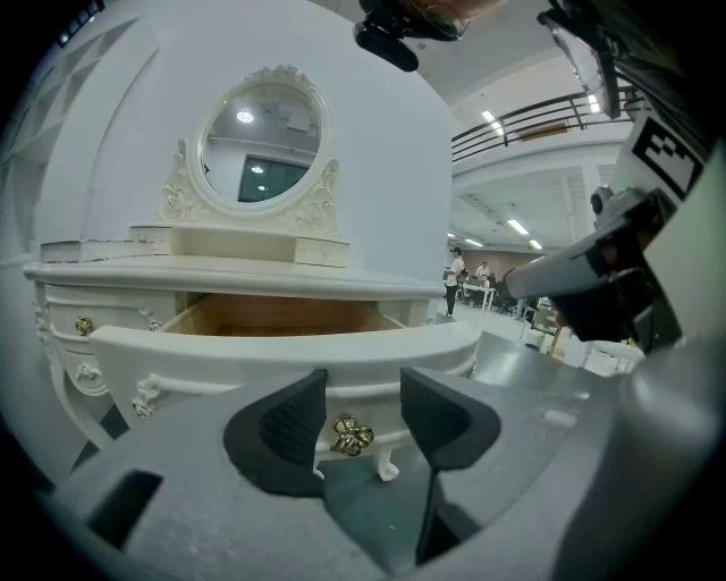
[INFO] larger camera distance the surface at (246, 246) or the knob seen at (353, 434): the surface at (246, 246)
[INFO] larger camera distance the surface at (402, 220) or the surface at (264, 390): the surface at (402, 220)
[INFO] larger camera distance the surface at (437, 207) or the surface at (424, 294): the surface at (437, 207)
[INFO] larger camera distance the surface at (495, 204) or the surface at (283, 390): the surface at (495, 204)
